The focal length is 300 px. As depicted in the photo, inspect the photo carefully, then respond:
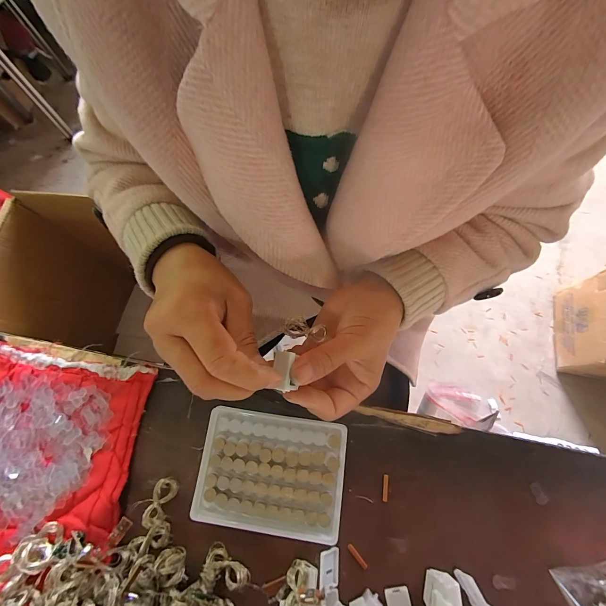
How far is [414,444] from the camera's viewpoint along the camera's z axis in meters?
0.29

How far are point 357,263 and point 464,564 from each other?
0.28 meters

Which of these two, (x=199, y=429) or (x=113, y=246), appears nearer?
(x=199, y=429)

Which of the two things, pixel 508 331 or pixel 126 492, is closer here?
pixel 126 492

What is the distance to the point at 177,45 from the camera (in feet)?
0.61

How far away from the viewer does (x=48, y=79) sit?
1.41 metres

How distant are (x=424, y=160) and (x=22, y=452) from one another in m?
0.44

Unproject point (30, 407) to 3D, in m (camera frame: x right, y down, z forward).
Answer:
(-0.280, 0.107, 0.311)

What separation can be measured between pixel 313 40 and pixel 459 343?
1.06 meters

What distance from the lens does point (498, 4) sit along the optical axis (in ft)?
0.46

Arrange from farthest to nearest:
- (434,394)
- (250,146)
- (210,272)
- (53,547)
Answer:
(434,394)
(53,547)
(210,272)
(250,146)

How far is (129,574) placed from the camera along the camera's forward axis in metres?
0.26

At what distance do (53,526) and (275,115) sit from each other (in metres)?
0.39

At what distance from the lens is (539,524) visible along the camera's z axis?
268 millimetres

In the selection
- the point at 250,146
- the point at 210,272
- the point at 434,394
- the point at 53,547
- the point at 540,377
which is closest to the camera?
the point at 250,146

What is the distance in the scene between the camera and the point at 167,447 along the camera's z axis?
30.2 centimetres

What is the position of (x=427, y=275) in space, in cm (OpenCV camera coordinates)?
(11.0, -2.4, 26.7)

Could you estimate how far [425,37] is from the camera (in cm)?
14.3

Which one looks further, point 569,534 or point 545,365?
point 545,365

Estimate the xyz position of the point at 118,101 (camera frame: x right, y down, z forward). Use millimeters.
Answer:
(-115, -125, 188)

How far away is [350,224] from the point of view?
0.782ft

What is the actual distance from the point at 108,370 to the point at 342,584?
299 mm

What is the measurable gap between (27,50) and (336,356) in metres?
2.01
